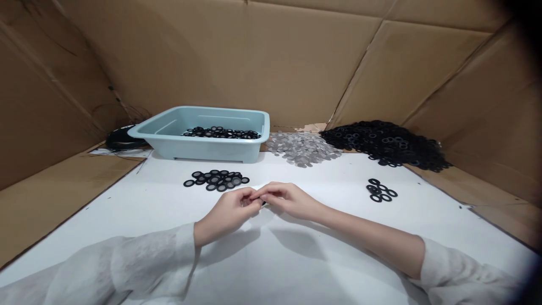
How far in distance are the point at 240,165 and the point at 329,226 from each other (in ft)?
0.867

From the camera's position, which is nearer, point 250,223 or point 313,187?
point 250,223

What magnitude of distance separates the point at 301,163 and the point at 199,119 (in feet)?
1.342

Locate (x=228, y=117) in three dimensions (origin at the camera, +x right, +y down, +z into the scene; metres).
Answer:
(-0.134, -0.162, 0.501)

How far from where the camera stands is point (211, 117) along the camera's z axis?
0.493 m

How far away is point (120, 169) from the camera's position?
0.338 meters

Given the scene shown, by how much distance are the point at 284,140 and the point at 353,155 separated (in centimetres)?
25.0

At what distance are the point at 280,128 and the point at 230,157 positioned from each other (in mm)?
296

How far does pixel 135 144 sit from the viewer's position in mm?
385

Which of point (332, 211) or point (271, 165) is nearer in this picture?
point (332, 211)

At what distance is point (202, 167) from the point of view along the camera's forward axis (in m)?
0.363

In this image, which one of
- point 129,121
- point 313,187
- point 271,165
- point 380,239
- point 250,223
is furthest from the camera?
point 129,121

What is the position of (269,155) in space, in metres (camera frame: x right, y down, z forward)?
(0.014, 0.024, 0.437)

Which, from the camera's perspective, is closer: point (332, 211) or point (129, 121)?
point (332, 211)

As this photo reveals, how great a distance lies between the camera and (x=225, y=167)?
0.373m

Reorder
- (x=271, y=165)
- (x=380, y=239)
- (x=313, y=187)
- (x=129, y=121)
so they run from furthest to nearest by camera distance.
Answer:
1. (x=129, y=121)
2. (x=271, y=165)
3. (x=313, y=187)
4. (x=380, y=239)

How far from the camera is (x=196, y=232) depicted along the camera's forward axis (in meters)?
0.186

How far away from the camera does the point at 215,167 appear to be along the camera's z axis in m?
0.367

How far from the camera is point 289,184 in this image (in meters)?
0.232

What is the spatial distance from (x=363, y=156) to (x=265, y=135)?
0.382m

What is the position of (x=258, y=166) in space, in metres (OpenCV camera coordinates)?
(-0.020, 0.062, 0.388)

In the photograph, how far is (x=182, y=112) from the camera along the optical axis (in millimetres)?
451

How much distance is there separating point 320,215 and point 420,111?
2.387ft
